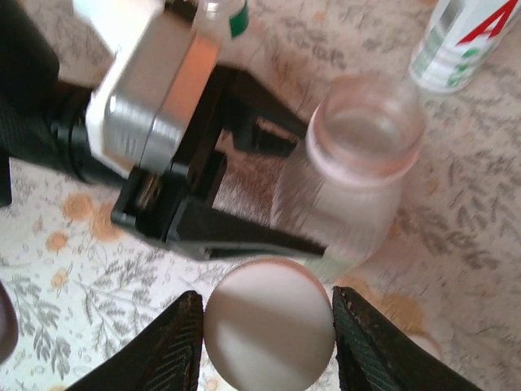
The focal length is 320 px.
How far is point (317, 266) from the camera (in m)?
0.191
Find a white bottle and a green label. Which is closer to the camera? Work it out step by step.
White bottle: pixel (466, 28), depth ≈ 26.0 cm
Green label: pixel (239, 22), depth ≈ 22.3 cm
Compare the depths: 22.3 < 26.0
Closer to the camera: green label
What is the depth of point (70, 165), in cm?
17.7
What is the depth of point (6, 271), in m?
0.302
